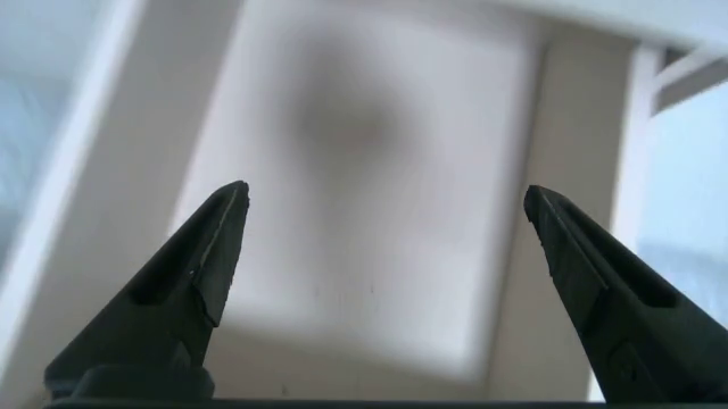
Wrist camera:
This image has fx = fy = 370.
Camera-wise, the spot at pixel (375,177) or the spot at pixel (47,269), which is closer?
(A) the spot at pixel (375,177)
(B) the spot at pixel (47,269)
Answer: (B)
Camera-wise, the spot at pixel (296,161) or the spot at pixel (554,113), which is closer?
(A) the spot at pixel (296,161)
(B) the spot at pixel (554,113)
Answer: (B)
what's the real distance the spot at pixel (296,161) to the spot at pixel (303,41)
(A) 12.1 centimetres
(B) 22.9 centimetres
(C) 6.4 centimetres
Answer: (A)
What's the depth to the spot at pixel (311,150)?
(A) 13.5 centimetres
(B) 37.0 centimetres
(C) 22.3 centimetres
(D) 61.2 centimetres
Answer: (B)
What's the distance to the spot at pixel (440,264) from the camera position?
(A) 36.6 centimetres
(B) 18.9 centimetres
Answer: (A)
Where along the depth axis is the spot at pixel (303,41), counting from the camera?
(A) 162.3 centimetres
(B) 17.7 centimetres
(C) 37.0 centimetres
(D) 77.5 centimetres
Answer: (C)
